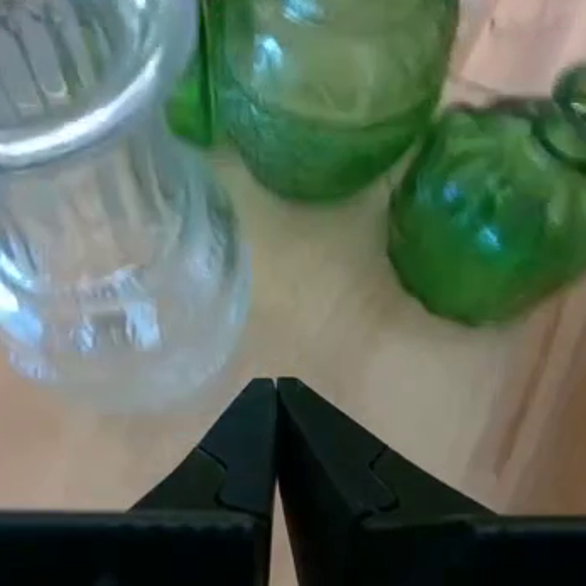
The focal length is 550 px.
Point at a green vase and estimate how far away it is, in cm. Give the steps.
Pixel: (517, 195)
Endpoints: (499, 101), (560, 287)
Span in the image = √((560 − 499)² + (287 − 101)²) = 196 px
Physical span ≈ 5.9 cm
Distance = focal length × physical span / span in the image = 550 × 5.9 / 196 = 16.6 cm
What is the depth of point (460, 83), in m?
0.287
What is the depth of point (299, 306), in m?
0.196
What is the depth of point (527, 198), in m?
0.153
